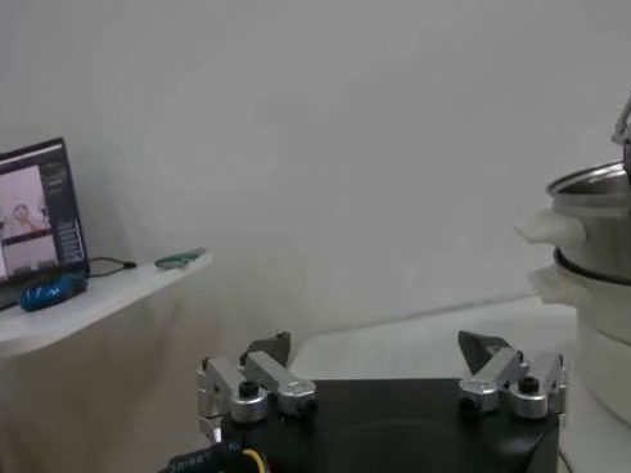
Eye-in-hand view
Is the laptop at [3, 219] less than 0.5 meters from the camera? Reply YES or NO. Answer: NO
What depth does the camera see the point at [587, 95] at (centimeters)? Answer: The camera is 63.2 centimeters from the point at [587, 95].
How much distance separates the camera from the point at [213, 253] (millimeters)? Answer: I'd say 837 millimeters.
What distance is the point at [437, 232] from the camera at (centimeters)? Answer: Its depth is about 72.9 centimeters.
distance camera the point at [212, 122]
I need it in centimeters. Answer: About 79.3 centimeters.
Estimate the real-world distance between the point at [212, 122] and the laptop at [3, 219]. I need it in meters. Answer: About 0.431 meters apart.
